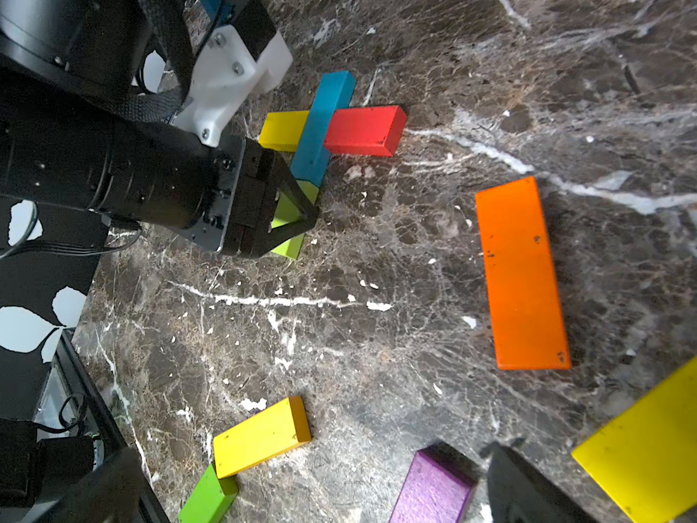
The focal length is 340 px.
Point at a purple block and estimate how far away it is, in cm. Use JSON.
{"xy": [436, 490], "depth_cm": 17.1}
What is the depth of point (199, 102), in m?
0.21
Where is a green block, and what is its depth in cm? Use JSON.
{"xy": [215, 492], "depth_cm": 27.0}
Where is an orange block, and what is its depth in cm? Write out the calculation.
Location: (521, 275)
Edge pixels: (504, 184), (535, 368)
Size in pixels = sqrt((535 - 504)^2 + (368 - 184)^2) = 187 px
Actual size: about 8.8 cm
Depth = focal length * actual size / size in pixels = 340 * 8.8 / 187 = 16.0 cm
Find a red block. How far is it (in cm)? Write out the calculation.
Location: (364, 128)
Edge pixels: (363, 155), (366, 107)
Size in pixels = sqrt((366 - 363)^2 + (155 - 107)^2) = 48 px
Actual size: about 3.4 cm
Depth = focal length * actual size / size in pixels = 340 * 3.4 / 48 = 24.1 cm
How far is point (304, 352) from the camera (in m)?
0.26
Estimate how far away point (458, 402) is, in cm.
18.7
